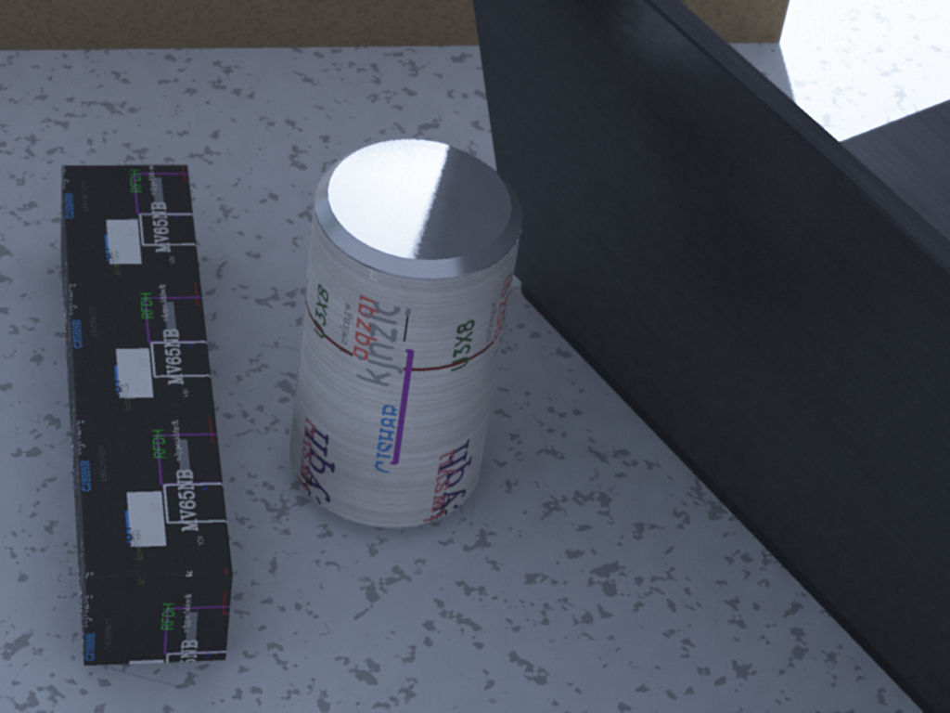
The can located at (x=402, y=330) has a depth from the camera of 836 mm.
The Euclidean distance from the can located at (x=402, y=330) to the box located at (x=142, y=420) measures 95 mm.
Along the camera's viewing axis, pixel (x=193, y=693) is 844 mm out.
Pixel (x=896, y=244) has a depth from the camera of 713 mm.
From pixel (x=555, y=704) to pixel (x=896, y=244) it is 220 mm.
